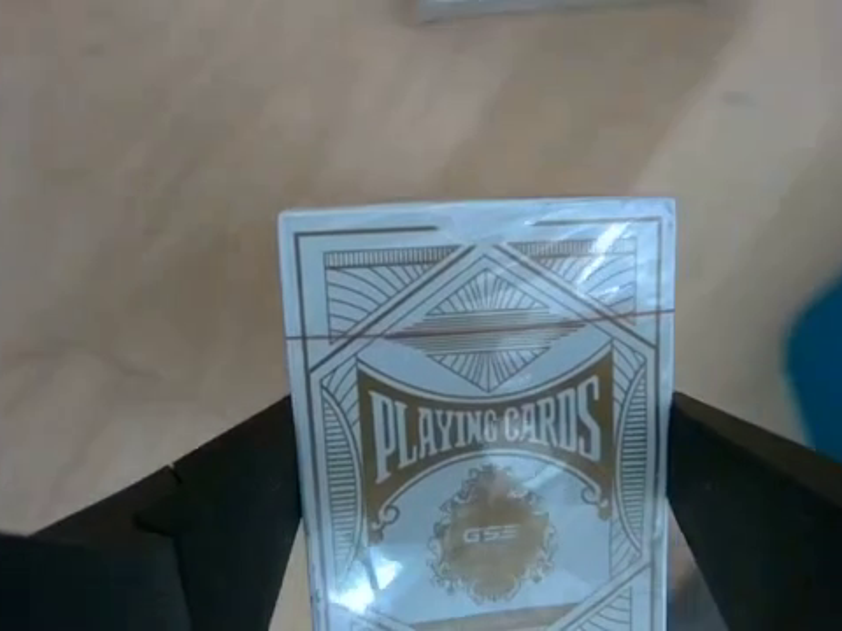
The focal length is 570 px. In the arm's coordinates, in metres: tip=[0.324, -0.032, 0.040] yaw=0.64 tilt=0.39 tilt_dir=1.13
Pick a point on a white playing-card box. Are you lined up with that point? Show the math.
White playing-card box: at (479, 421)
Where the gripper would land: (480, 415)
Gap right in the image ≈ -0.006 m
Gap up in the image ≈ 0.005 m
Image right, in the arm's axes = (cos(yaw), sin(yaw)) = (cos(0.64), sin(0.64)) = (0.802, 0.597)
Image up, in the arm's axes = (-sin(yaw), cos(yaw)) = (-0.597, 0.802)
Move = gap right × image right + gap up × image up = -0.006 × (0.802, 0.597) + 0.005 × (-0.597, 0.802) = (-0.008, 0.000) m
Target = tip + move = (0.324, -0.032) + (-0.008, 0.000) = (0.316, -0.032) m
Length of the move = √((-0.008)² + 0.000²) = 0.008 m
Lined up (within 0.02 m)? 0.008 < 0.02, so yes
